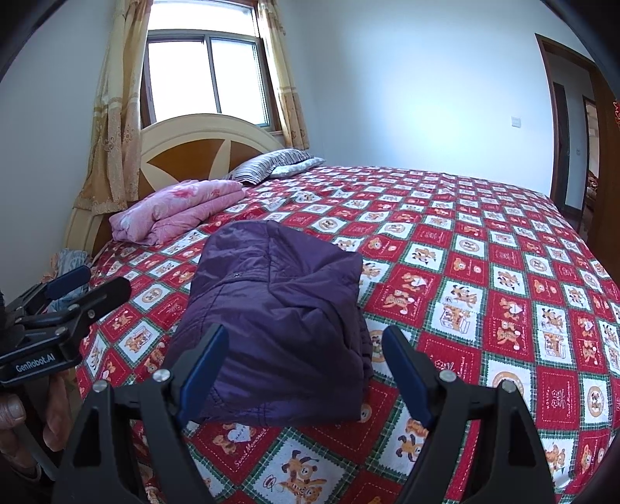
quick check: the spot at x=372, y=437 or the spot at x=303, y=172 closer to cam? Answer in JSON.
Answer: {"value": "spot at x=372, y=437"}
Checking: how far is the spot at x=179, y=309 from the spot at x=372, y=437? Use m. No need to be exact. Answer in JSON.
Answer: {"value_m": 0.38}
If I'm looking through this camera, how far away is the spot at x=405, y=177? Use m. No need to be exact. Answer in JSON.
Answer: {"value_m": 1.10}
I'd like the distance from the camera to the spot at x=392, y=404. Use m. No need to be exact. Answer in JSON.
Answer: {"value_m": 0.21}
